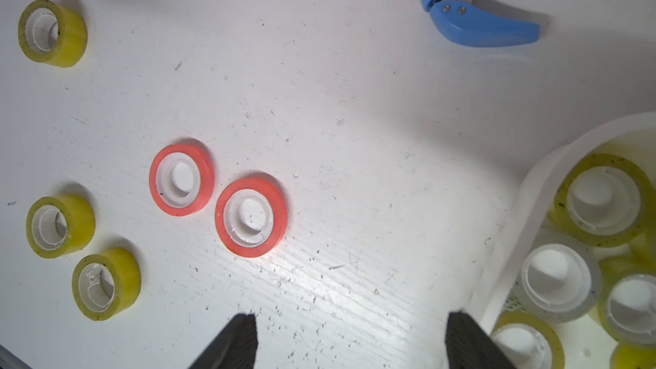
1. To swap the yellow roll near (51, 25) and the blue clip, which way should someone at the camera slide the yellow roll, left or right?
right
2. After a left-right flip of the image, is the blue clip to the left or right of the yellow roll?
left
3. First claim: the blue clip is closer to the camera than the yellow roll. Second claim: the yellow roll is closer to the camera than the blue clip. Which should be rejected, the first claim or the second claim?
the second claim
4. Under the rule 'ignore the yellow roll unless it is the nearer of it and the blue clip to the lens', is the yellow roll ignored?
yes
